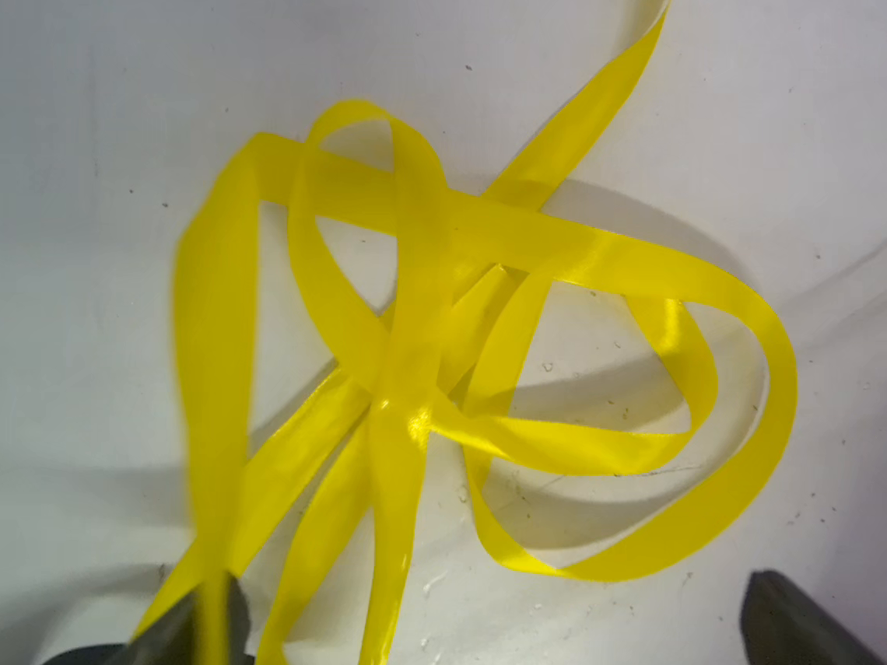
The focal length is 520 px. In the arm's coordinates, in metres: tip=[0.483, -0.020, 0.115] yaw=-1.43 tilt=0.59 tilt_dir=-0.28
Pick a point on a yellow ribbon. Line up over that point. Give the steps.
Yellow ribbon: pixel (415, 330)
Where the gripper would land: (433, 473)
Offset right in the image ≈ -0.008 m
Offset up in the image ≈ 0.048 m
Image right, in the arm's axes = (cos(yaw), sin(yaw)) = (cos(-1.43), sin(-1.43)) = (0.140, -0.990)
Image up, in the arm's axes = (-sin(yaw), cos(yaw)) = (0.990, 0.140)
Move = offset right × image right + offset up × image up = -0.008 × (0.140, -0.990) + 0.048 × (0.990, 0.140) = (0.046, 0.015) m
Goal = tip + move = (0.483, -0.020) + (0.046, 0.015) = (0.529, -0.005) m
Length of the move = √(0.046² + 0.015²) = 0.048 m
Lined up before moving (within 0.02 m)? 0.048 ≥ 0.02, so no
